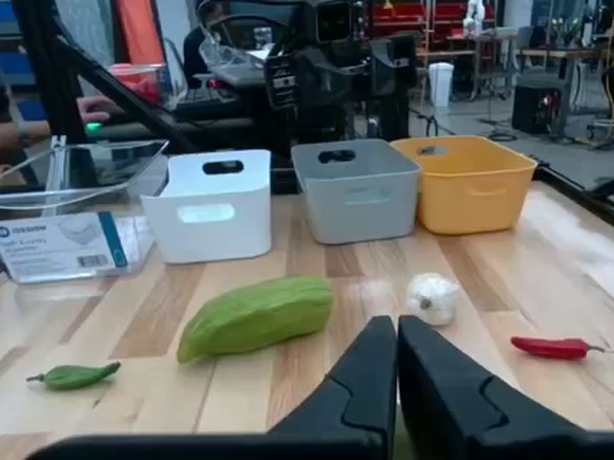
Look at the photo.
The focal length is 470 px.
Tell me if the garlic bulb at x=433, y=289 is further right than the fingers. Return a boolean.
true
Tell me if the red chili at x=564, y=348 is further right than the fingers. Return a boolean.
true
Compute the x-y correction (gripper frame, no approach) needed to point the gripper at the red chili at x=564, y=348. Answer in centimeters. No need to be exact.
right by 15 / down by 13
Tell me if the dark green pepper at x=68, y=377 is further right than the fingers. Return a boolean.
false
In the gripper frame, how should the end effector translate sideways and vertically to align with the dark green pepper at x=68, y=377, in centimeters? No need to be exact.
left by 22 / down by 14
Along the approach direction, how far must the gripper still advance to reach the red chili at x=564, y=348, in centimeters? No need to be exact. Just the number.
20
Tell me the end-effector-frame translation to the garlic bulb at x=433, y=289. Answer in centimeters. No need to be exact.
right by 6 / down by 10 / forward by 25
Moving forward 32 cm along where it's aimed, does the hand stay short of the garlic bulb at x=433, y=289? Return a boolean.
false
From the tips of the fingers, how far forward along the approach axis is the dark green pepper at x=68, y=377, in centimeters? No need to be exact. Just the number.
19
